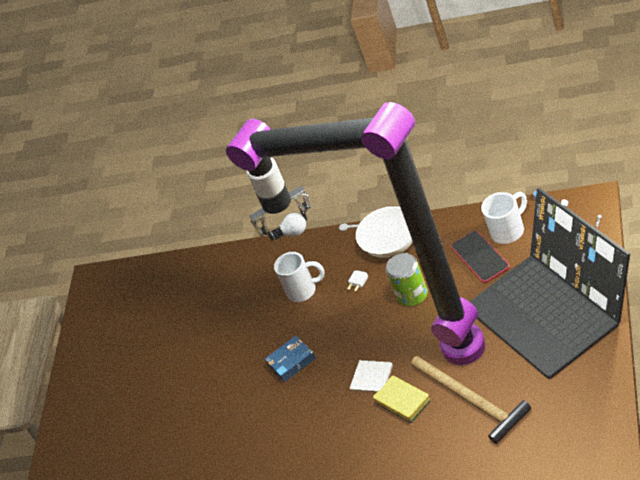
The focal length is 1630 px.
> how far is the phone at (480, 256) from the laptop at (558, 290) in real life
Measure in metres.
0.23 meters
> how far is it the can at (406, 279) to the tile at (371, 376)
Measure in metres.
0.24 meters
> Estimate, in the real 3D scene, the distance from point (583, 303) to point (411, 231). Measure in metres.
0.51 meters
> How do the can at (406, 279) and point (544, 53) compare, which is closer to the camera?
the can at (406, 279)
